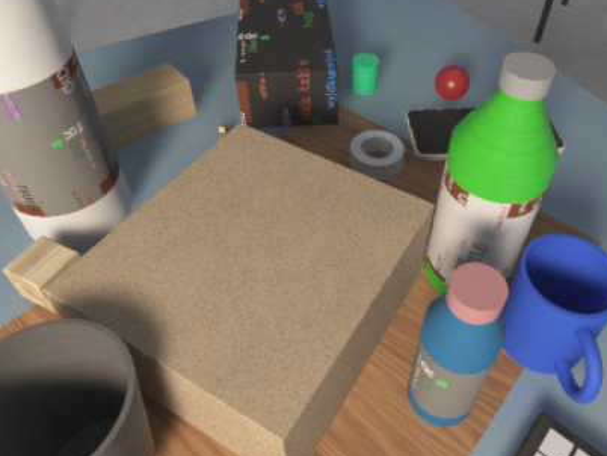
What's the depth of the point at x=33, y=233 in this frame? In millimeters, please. 464 mm.
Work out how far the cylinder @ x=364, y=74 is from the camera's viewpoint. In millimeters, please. 578 mm.
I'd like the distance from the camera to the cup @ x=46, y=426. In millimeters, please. 343 mm.
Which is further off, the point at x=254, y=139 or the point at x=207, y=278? The point at x=254, y=139.
